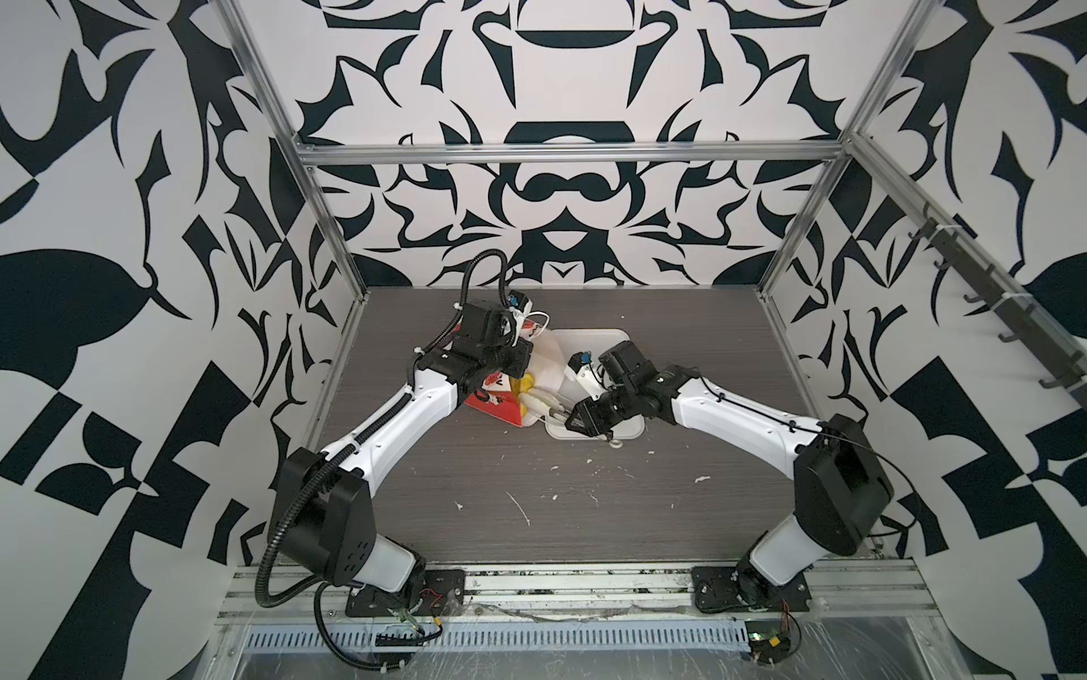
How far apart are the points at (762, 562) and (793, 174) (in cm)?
84.6
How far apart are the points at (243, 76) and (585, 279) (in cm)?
88.6
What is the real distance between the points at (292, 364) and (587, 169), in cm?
80.3
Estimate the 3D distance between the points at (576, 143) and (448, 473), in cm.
76.3
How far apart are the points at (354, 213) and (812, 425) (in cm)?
106.9
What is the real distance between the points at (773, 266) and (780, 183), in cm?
25.6
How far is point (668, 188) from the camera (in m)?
1.046
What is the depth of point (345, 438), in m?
0.472
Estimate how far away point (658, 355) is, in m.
1.074
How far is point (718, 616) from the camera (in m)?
0.721
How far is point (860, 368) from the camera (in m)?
0.914
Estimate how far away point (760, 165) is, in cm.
99.4
